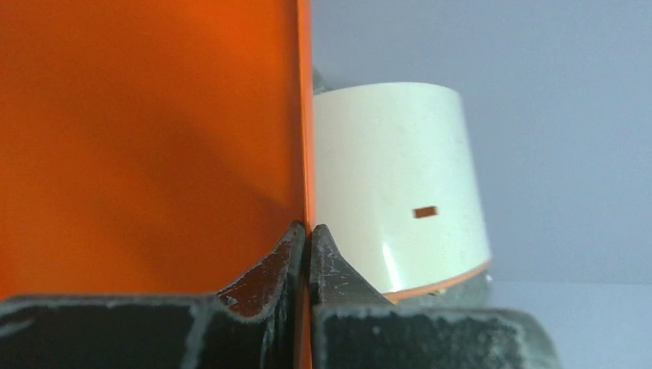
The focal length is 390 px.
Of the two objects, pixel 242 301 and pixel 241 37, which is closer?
pixel 242 301

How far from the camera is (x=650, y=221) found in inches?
25.72

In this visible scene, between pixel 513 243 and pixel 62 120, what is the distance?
34.71 inches

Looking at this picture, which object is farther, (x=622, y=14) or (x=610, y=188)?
(x=610, y=188)

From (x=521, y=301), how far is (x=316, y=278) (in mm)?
1031

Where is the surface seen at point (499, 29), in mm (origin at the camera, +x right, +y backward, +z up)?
(211, -466, 190)

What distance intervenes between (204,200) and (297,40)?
2.99 inches

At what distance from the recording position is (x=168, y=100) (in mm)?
159

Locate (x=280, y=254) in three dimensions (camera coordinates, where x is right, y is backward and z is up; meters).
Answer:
(-0.013, -0.108, -0.019)

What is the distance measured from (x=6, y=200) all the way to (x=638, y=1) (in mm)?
555

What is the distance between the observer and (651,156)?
1.786ft

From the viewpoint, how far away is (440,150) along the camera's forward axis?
325mm

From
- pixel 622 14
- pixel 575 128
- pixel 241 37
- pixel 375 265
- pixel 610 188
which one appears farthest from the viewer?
pixel 610 188

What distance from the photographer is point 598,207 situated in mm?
667

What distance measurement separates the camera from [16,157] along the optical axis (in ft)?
0.561

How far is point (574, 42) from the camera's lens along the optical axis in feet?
1.473

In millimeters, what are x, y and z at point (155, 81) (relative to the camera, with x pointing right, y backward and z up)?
(-70, -159, 42)

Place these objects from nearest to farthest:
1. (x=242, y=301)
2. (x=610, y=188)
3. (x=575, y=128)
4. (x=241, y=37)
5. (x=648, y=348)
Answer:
(x=242, y=301), (x=241, y=37), (x=575, y=128), (x=610, y=188), (x=648, y=348)

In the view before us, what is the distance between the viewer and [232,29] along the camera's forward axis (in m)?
0.152

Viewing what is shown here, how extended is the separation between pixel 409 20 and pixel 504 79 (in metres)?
0.155

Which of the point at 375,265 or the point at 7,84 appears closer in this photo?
the point at 7,84

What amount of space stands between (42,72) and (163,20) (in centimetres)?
5.9

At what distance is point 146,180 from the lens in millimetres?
166
